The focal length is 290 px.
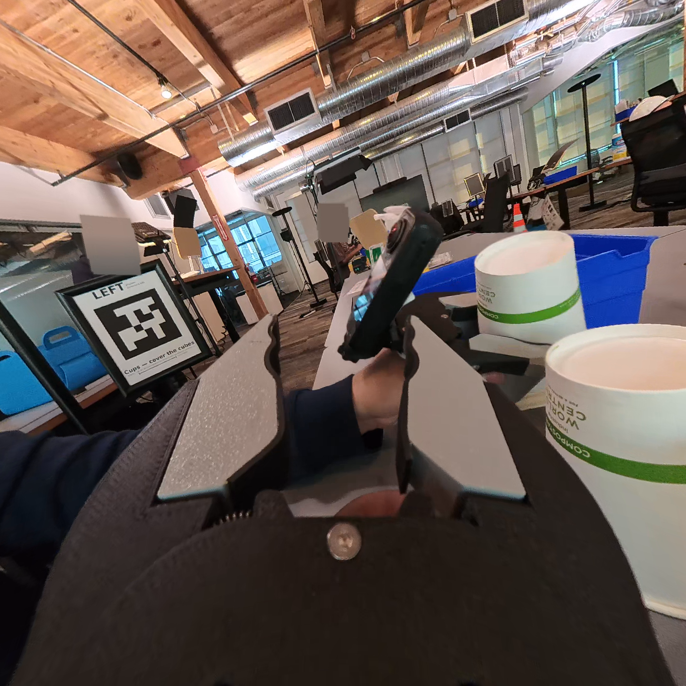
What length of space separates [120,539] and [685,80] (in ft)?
23.519

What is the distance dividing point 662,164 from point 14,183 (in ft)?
20.194

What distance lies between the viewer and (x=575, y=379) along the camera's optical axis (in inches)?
5.24

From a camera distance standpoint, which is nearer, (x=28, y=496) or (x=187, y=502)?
(x=187, y=502)

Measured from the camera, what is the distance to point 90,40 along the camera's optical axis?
2689 mm

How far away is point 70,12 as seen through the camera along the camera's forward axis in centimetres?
241.4

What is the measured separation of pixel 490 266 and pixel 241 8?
14.623 feet

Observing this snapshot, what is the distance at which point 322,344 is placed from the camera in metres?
3.331

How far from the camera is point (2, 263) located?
3.279 m

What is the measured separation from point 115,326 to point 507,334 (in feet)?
3.016

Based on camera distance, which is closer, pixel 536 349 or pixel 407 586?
pixel 407 586

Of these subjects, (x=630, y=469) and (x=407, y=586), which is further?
(x=630, y=469)

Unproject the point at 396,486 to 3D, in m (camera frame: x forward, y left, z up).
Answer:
(0.242, -0.045, -0.121)

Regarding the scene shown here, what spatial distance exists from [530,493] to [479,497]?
0.036 feet

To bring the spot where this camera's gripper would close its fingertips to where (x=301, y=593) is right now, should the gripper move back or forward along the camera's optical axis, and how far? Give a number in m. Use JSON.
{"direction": "back", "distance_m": 0.109}

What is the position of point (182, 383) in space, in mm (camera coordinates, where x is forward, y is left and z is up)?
(932, 520, -133)

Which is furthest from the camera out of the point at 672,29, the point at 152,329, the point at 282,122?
the point at 672,29

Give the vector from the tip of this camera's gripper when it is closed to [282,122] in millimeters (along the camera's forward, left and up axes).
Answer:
(3697, 810, 2942)

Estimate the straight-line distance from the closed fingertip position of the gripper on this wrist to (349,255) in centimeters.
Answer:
291.4

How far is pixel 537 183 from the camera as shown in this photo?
3973 millimetres

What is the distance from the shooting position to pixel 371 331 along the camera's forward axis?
0.746ft

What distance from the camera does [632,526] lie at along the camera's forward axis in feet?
0.417

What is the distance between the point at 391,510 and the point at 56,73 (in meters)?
4.506

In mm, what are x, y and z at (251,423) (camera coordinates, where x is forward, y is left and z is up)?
(76, 24, -21)

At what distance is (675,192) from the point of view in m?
1.989

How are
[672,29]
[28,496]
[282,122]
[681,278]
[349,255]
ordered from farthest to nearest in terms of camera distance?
[672,29] → [282,122] → [349,255] → [681,278] → [28,496]

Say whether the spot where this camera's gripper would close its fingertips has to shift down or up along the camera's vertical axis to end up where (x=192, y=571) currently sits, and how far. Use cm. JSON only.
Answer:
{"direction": "down", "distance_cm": 5.1}
